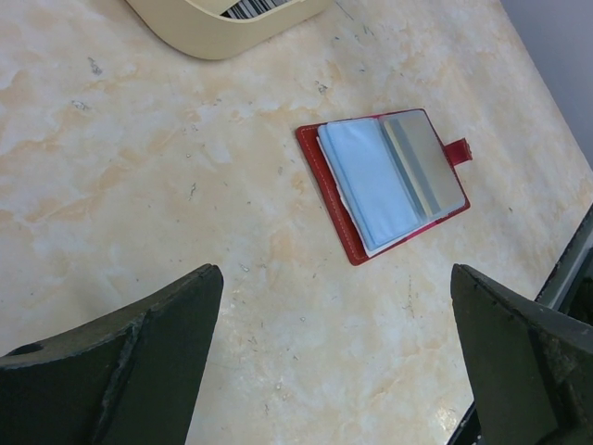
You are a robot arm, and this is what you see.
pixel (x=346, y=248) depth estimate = 27.2 centimeters.
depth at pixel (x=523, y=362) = 8.6 centimeters.
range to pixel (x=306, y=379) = 23.0 centimeters.
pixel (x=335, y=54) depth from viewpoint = 33.1 centimeters.
